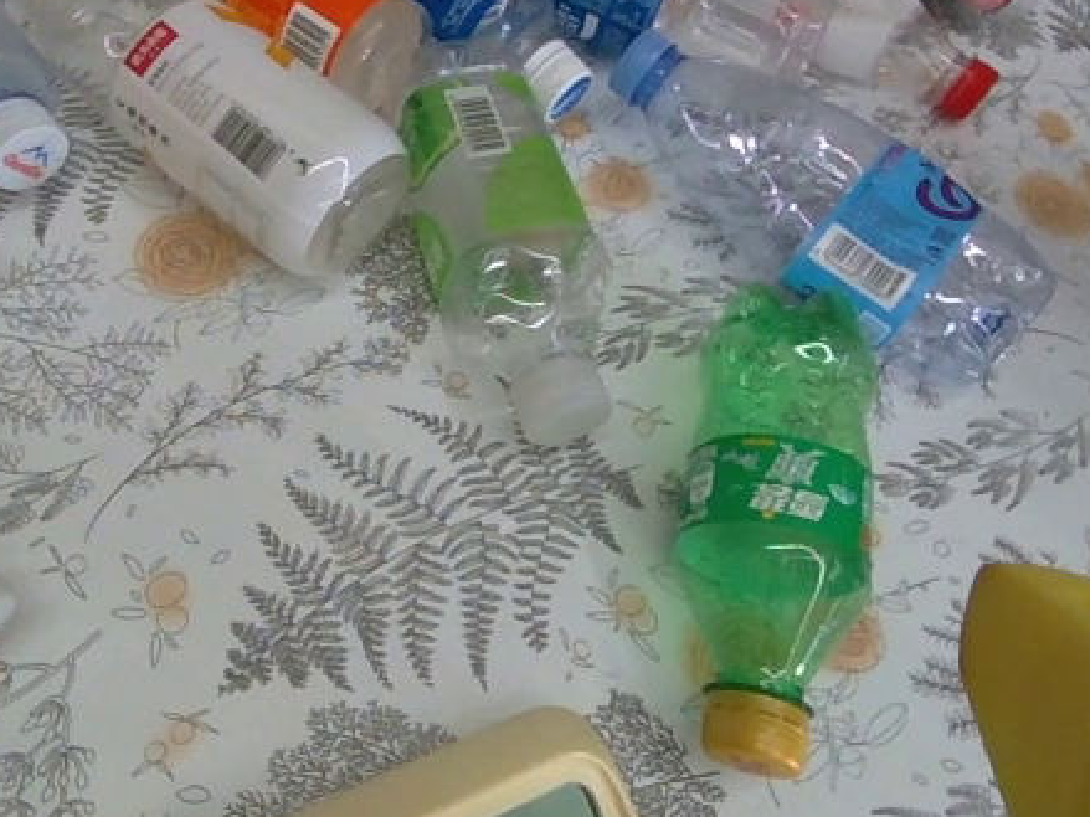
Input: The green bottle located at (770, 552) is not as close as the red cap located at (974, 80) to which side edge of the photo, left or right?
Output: Right.
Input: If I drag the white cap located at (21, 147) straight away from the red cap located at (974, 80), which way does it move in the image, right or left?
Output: Left.
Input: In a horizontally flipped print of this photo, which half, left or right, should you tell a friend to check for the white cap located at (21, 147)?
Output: Right.
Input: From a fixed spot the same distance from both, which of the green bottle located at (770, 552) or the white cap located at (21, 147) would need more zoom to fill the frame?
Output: The white cap.
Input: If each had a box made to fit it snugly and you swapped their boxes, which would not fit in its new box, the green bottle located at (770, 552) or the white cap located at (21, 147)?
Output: The green bottle.
